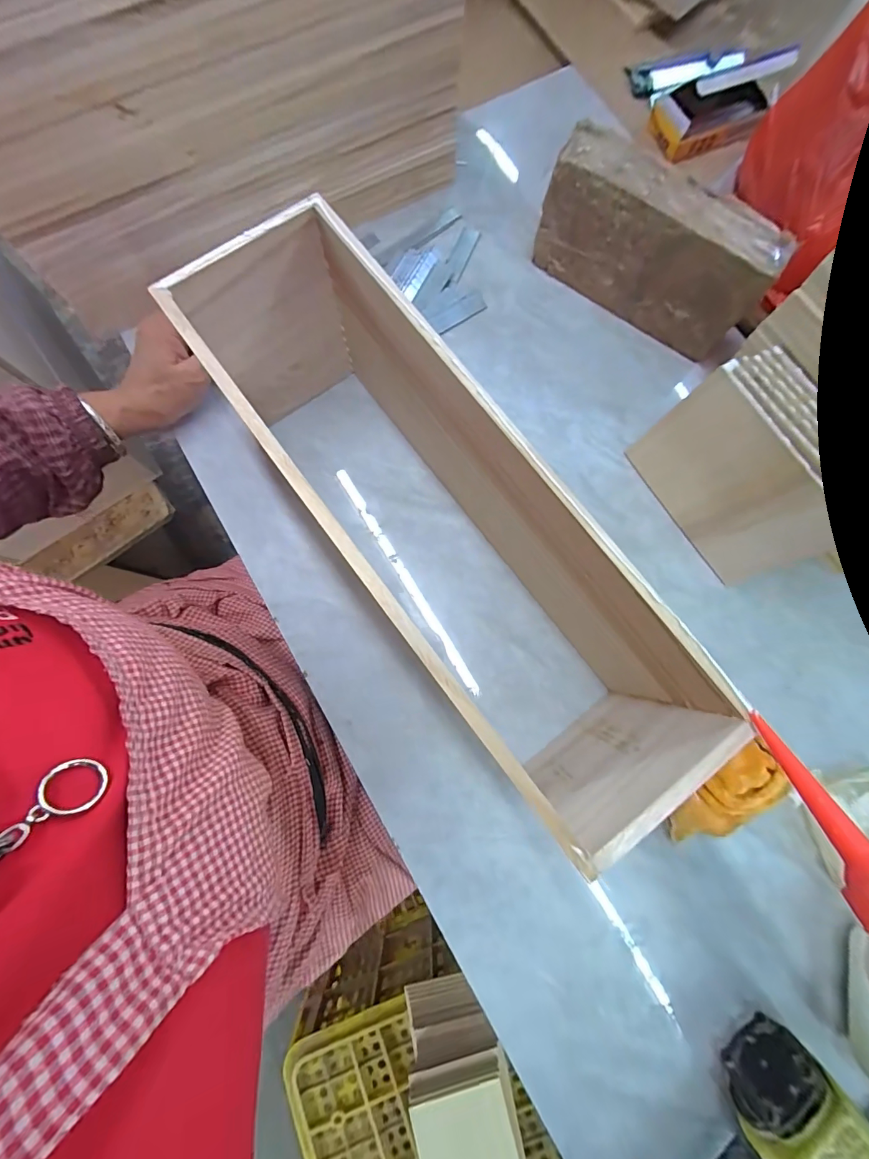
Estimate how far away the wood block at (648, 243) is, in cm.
38.3
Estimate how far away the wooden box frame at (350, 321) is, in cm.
30.1
